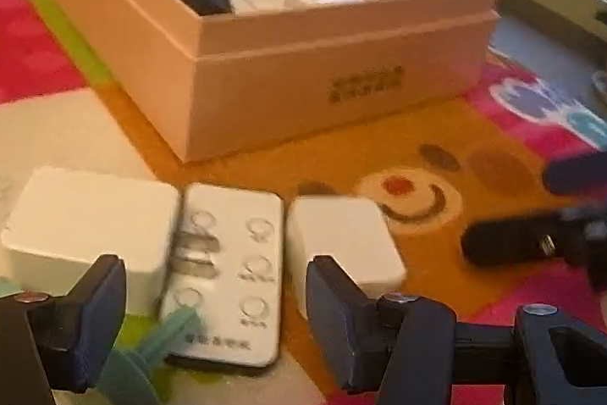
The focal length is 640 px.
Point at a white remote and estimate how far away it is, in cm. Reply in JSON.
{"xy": [228, 243], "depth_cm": 22.7}
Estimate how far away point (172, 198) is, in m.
0.221
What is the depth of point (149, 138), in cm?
29.0
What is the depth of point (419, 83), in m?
0.329
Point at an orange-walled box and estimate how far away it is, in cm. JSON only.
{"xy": [218, 86], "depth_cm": 26.0}
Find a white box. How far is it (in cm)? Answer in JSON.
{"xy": [73, 216], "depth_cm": 20.8}
